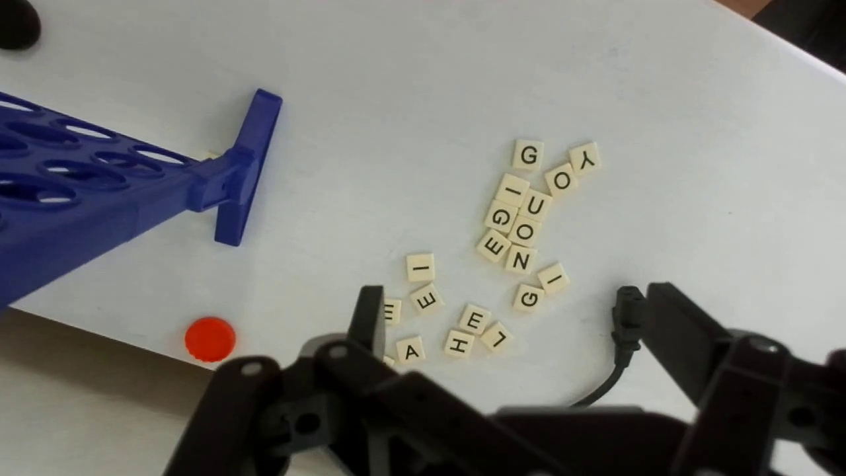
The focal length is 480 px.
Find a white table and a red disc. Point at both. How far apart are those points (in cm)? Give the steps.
White table: at (726, 132), depth ≈ 32.4 cm
Red disc: at (211, 340), depth ≈ 33.5 cm
Offset across the image ≈ 37.6 cm
Depth offset = 33.5 - 32.4 = 1.1 cm
Straight-line distance = sqrt(offset across the image^2 + depth offset^2) = sqrt(37.6^2 + 1.1^2) = 37.6 cm
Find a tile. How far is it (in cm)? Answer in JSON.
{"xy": [411, 351], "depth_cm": 35.0}
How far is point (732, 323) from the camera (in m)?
0.366
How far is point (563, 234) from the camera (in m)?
0.335
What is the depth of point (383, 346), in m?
0.148
